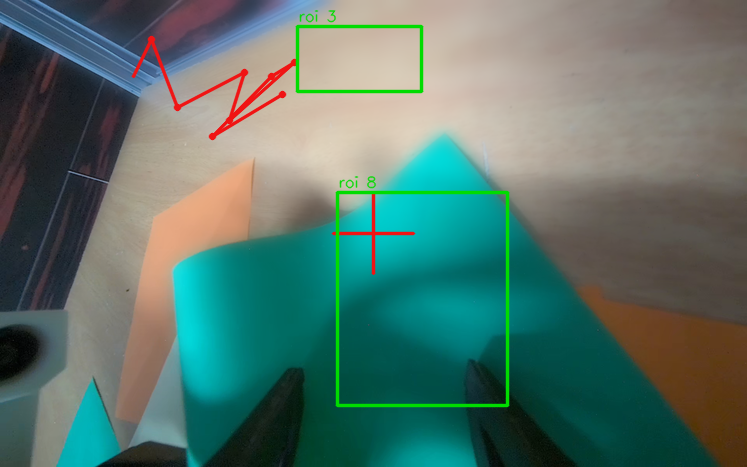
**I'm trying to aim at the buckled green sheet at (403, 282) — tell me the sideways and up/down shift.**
Right by 0.010 metres, up by 0.020 metres

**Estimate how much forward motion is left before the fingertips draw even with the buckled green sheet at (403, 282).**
Approximately 0.029 metres

